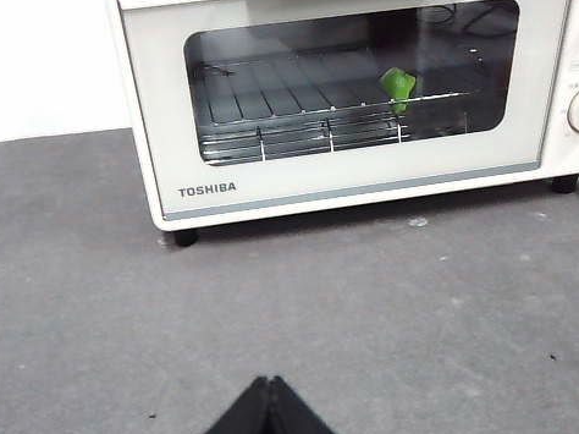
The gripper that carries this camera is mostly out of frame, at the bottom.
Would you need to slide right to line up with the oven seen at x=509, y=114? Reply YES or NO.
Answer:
YES
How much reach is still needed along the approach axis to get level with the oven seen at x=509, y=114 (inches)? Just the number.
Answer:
12.5
